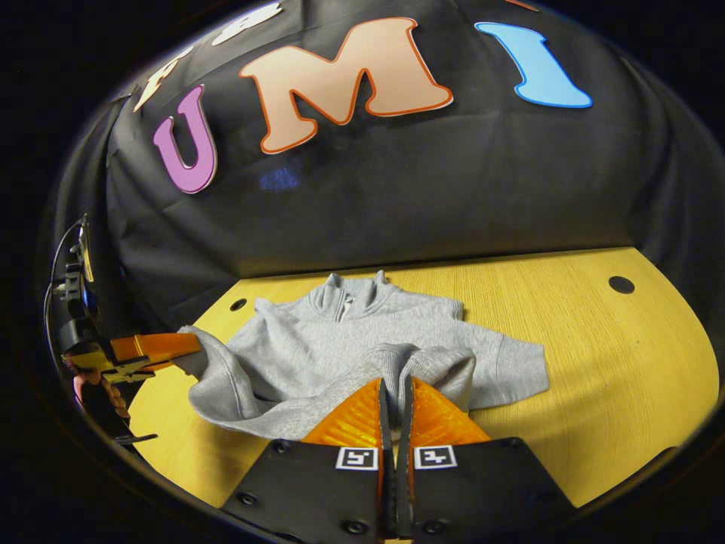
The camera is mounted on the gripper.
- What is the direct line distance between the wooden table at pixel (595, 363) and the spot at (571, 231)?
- 30.2 centimeters.
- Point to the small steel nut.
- No small steel nut in view.
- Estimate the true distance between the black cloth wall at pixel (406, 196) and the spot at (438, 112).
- 18.0 centimeters.
